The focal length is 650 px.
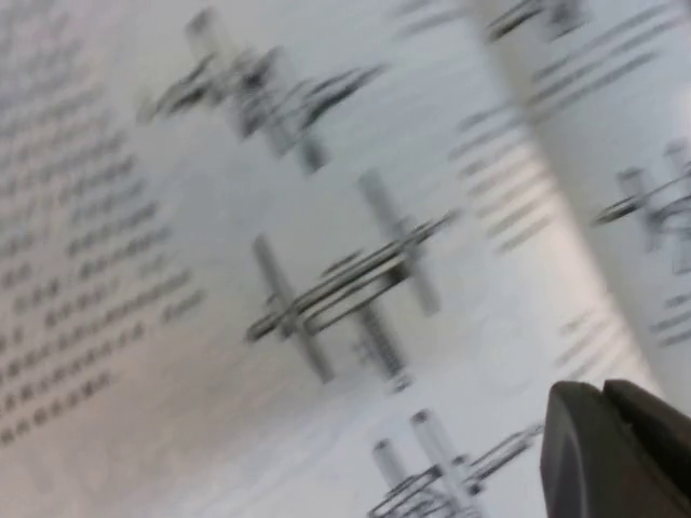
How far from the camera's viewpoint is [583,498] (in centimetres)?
7.8

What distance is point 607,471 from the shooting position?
3.21 inches

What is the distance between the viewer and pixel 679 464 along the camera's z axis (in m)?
0.086

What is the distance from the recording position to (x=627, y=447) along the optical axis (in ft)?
0.287

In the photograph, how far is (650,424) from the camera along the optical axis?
0.094 m

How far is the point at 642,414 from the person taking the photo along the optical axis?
0.317 ft
